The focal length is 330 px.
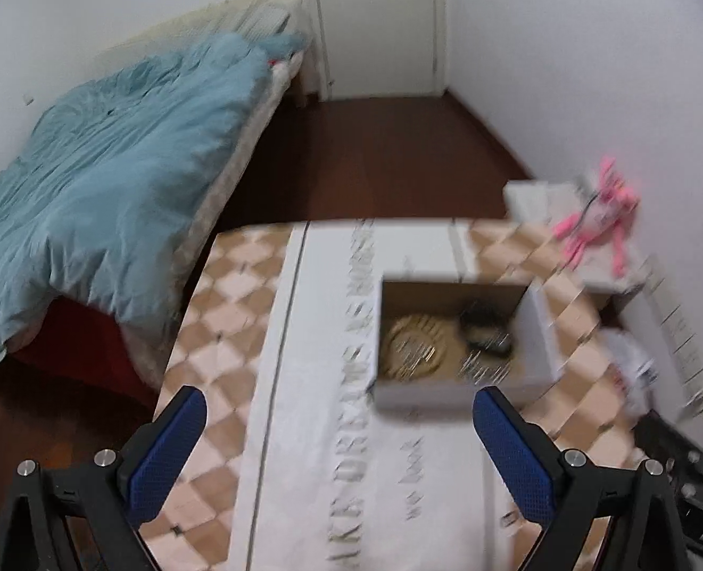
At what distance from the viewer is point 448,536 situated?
22.4cm

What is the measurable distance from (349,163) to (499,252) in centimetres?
118.2

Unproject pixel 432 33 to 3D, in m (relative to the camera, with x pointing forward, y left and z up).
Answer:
(1.710, -0.578, 1.735)

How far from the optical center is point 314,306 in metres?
0.40

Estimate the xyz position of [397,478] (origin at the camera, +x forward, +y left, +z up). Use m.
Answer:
(0.267, -0.045, -0.180)

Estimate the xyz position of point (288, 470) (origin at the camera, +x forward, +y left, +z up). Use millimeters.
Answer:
(276, 59, -179)

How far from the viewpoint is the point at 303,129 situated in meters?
1.80

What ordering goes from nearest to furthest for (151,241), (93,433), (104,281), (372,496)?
(372,496) → (104,281) → (151,241) → (93,433)

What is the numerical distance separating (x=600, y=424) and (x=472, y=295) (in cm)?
22.4

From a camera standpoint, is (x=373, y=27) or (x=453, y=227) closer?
(x=453, y=227)

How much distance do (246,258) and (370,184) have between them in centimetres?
99.8

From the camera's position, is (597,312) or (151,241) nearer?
(151,241)

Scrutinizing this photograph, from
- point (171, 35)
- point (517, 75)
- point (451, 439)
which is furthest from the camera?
point (171, 35)

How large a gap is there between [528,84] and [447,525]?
1499 mm

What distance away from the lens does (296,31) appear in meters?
1.57

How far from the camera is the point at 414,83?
2.04 meters

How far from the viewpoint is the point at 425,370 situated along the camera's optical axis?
33.1 cm

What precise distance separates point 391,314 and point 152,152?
486 millimetres

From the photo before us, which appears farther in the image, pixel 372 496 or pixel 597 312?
pixel 597 312

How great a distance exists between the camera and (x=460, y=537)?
8.74 inches

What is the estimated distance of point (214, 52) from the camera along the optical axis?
1137mm

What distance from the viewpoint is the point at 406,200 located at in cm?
126.8

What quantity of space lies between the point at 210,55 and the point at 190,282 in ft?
4.09
